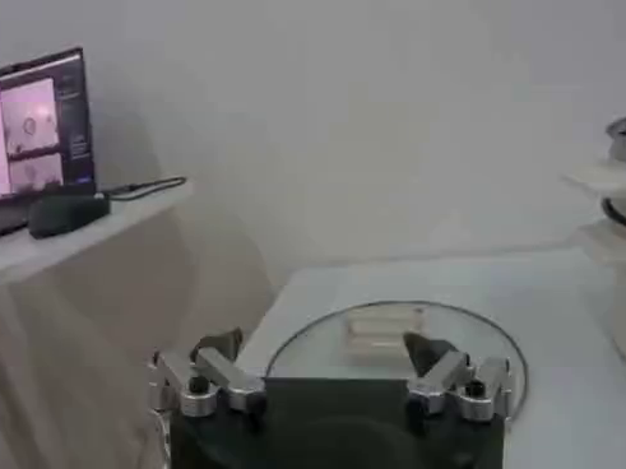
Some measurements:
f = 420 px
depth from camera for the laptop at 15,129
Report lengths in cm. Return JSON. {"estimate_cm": 74.1}
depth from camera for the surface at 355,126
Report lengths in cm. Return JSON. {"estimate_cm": 72.0}
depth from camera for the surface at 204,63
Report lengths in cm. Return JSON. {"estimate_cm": 75.0}
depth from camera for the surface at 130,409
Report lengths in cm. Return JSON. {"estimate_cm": 112.0}
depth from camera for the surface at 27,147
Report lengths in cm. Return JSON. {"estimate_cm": 73.3}
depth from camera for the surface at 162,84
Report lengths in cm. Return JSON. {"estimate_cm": 78.4}
